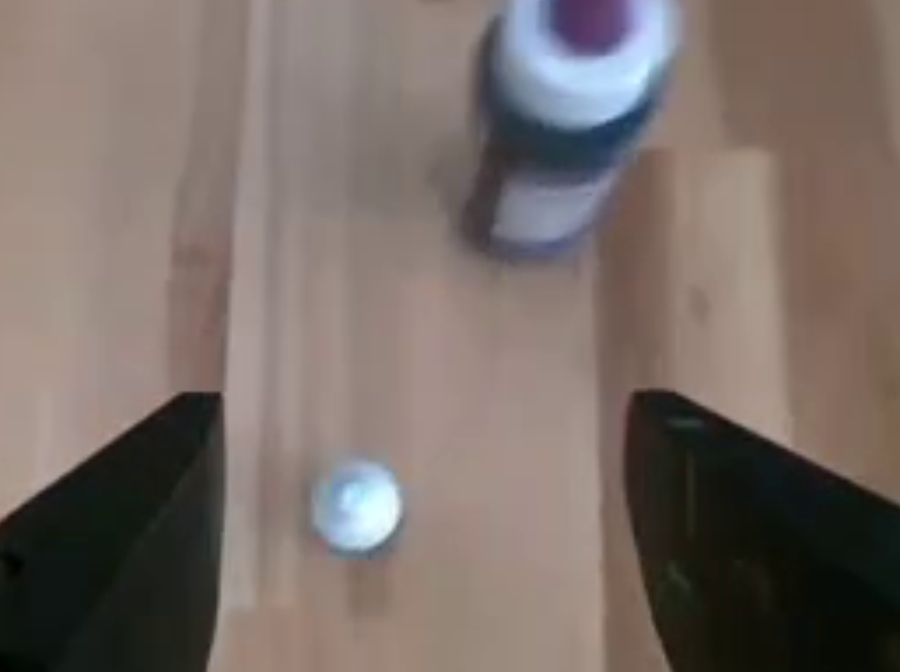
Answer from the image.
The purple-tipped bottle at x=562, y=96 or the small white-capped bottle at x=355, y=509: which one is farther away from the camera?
The small white-capped bottle is further away.
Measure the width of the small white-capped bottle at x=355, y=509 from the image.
I'd estimate 1.9 centimetres.
